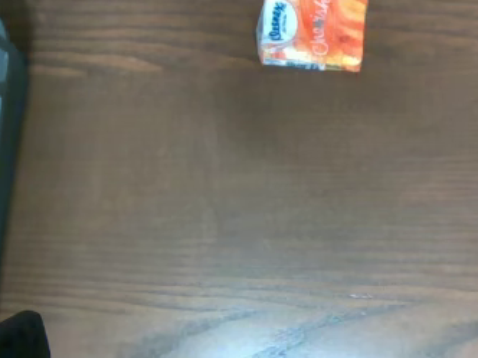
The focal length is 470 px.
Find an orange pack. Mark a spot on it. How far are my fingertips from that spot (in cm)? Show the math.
Where the fingertips would meet: pixel (262, 338), depth ≈ 9.5 cm
Orange pack: pixel (313, 16), depth ≈ 32.8 cm
Ahead = object depth - fingertip depth = 32.8 - 9.5 = 23.3 cm
Right of the fingertips ≈ 3.3 cm
Down from the fingertips ≈ -14.4 cm
Total distance = √(ahead² + right² + down²) = √(23.3² + 3.3² + (-14.4)²) = 27.6 cm
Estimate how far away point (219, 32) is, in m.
0.358
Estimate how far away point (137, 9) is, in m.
0.364
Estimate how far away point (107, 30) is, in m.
0.363
